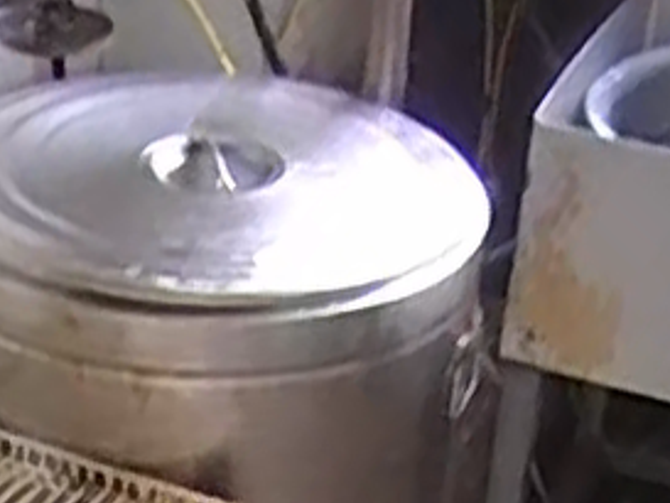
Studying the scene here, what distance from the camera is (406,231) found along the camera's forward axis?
58.48 inches

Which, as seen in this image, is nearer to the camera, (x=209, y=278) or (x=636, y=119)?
(x=209, y=278)

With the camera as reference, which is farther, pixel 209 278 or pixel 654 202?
pixel 654 202

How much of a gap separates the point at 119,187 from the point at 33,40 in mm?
248

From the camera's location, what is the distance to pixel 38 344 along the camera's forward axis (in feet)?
4.344

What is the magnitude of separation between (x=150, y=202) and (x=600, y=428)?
38.32 inches

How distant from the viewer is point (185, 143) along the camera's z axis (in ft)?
4.945

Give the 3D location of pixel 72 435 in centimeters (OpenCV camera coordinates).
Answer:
(-23.3, 16.4, 134.8)

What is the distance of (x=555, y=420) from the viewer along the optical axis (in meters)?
2.262

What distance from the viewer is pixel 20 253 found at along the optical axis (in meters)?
1.316

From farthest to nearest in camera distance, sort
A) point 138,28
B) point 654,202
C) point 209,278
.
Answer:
point 138,28, point 654,202, point 209,278

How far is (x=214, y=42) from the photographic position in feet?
5.651

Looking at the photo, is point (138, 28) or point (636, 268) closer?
point (636, 268)

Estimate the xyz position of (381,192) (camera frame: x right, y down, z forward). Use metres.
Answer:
(0.046, -0.058, 1.486)

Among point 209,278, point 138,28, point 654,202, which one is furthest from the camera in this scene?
point 138,28

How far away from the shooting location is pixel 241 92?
1741 mm

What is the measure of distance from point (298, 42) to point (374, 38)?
0.183 m

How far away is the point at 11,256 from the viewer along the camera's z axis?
51.96 inches

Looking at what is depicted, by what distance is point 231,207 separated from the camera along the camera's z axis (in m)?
1.418

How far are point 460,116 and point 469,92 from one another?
3.7 centimetres

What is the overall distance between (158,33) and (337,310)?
1.843 ft

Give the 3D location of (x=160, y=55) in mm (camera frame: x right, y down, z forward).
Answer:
(-202, -228, 1794)

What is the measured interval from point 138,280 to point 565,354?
534 mm
